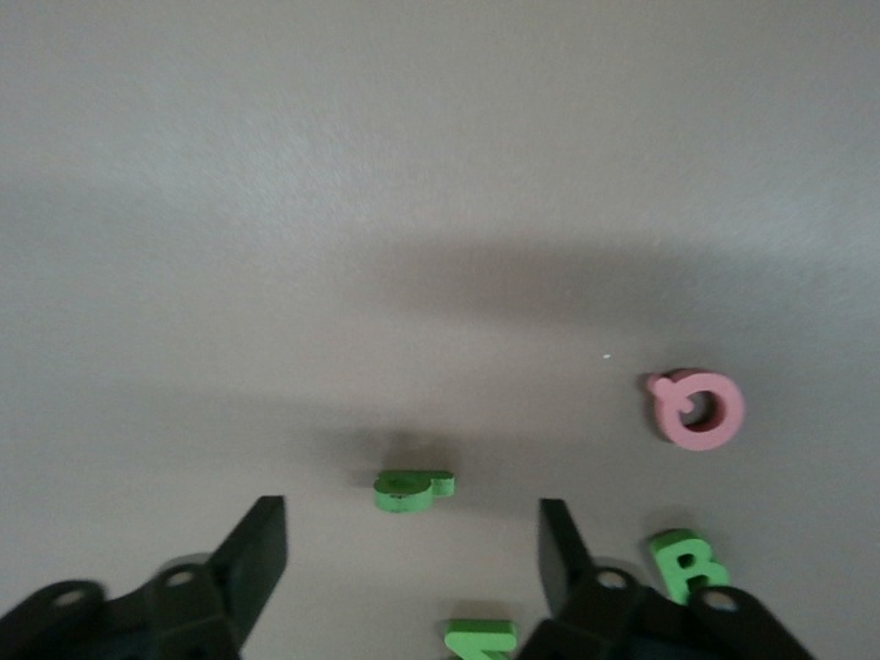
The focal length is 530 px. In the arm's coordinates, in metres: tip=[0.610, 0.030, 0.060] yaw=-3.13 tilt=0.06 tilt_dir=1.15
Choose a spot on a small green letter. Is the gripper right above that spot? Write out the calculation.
Small green letter: pixel (689, 567)
Going straight down, the gripper lands at: (424, 460)
Offset right in the image ≈ 0.112 m
Offset up in the image ≈ -0.047 m
Image right, in the arm's axes = (cos(yaw), sin(yaw)) = (cos(-3.13), sin(-3.13)) = (-1.000, -0.012)
Image up, in the arm's axes = (-sin(yaw), cos(yaw)) = (0.012, -1.000)
Move = offset right × image right + offset up × image up = 0.112 × (-1.000, -0.012) + (-0.047) × (0.012, -1.000) = (-0.113, 0.046) m
Goal = tip + move = (0.610, 0.030) + (-0.113, 0.046) = (0.497, 0.076) m
Distance to move = √((-0.113)² + 0.046²) = 0.122 m
Lined up (within 0.02 m)? 0.122 ≥ 0.02, so no
